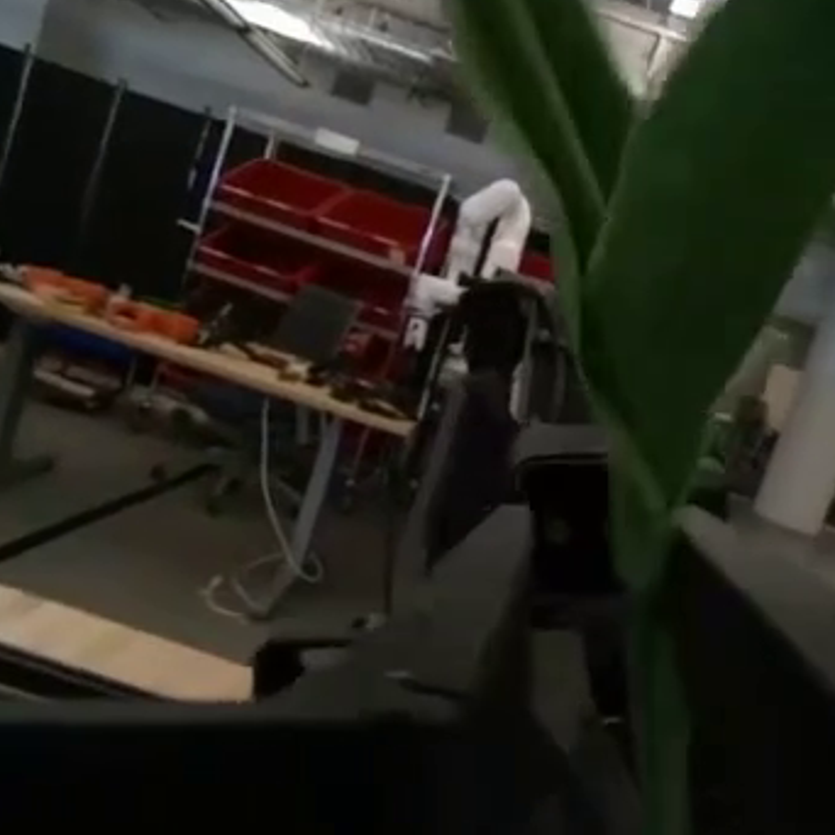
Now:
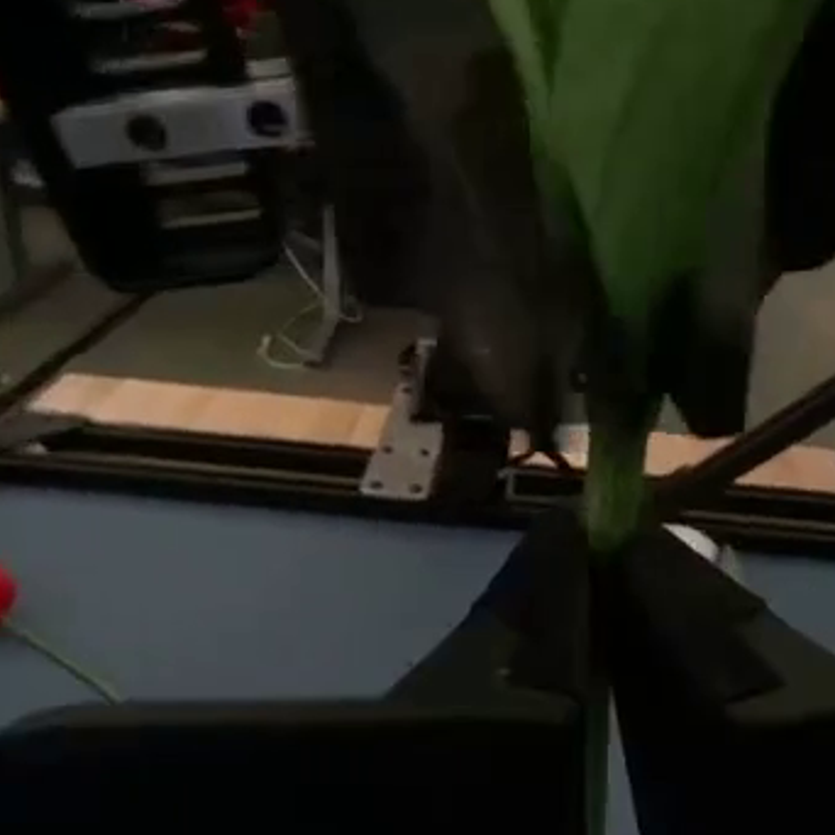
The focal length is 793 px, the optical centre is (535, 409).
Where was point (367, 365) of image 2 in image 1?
[310, 629]
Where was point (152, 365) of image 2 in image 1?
[92, 580]
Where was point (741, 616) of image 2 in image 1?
on the gripper
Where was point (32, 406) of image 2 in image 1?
out of view
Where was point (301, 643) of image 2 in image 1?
out of view
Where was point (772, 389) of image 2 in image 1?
hidden
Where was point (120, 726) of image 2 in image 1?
on the gripper
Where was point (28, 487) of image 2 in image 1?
out of view
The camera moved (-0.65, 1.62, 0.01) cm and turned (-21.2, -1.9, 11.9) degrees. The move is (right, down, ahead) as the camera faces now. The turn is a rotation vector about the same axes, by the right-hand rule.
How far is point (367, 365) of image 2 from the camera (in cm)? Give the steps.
Match in image 1: (310, 629)
Lens distortion: small
Corrected for the turn = (310, 629) rotated by (21.2, 1.9, -11.9) degrees = (365, 368)
Parallax in y = 368 - 365 = 3 px, too small to triangulate
Depth by eye ≈ 278.7 cm
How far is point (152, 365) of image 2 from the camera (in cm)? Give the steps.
Match in image 1: (92, 580)
Lens distortion: small
Corrected for the turn = (92, 580) rotated by (21.2, 1.9, -11.9) degrees = (151, 366)
Parallax in x = 151 - 152 = -1 px, too small to triangulate
Depth by eye ≈ 265.6 cm
